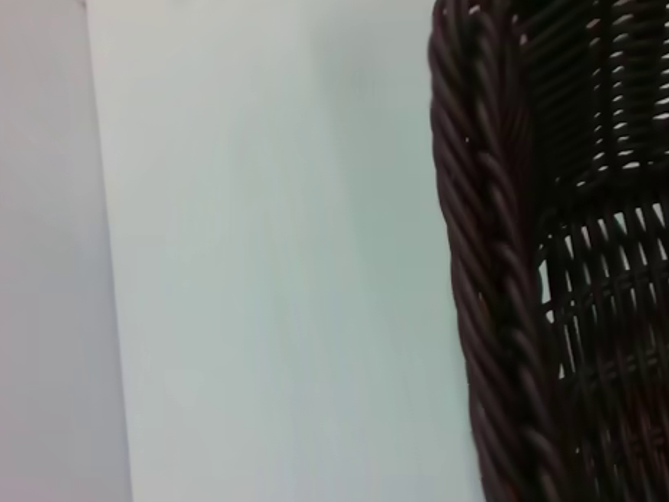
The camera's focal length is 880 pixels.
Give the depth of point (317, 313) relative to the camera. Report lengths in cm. Point (317, 313) sits about 43 cm away.
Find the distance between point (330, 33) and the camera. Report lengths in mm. Close to 479 mm.
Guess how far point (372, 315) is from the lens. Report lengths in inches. Its depth is about 16 in.
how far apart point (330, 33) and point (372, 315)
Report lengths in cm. roughly 16 cm
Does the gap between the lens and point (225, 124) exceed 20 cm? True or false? True.
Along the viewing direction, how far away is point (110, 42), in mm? Maybe 581 mm.
